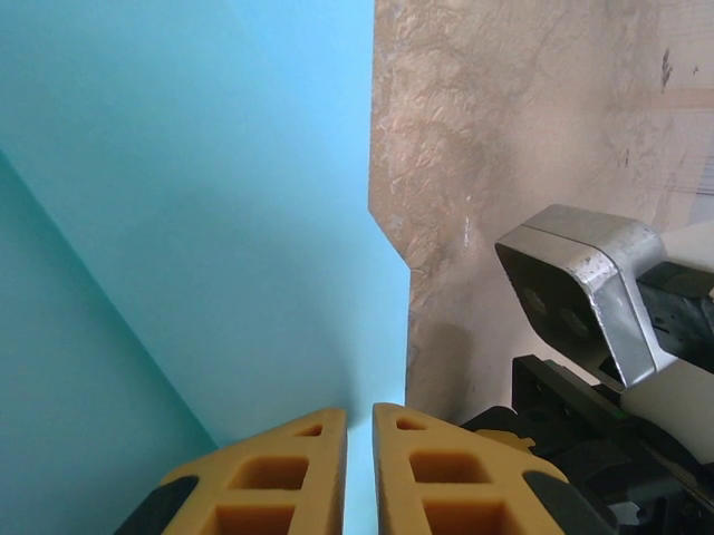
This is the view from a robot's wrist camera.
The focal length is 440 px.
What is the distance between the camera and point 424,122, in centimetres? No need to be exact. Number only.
11
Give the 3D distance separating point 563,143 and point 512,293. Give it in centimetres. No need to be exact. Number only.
7
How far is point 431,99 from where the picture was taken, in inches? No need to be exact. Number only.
4
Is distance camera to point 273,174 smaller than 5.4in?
yes
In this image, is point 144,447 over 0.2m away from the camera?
no
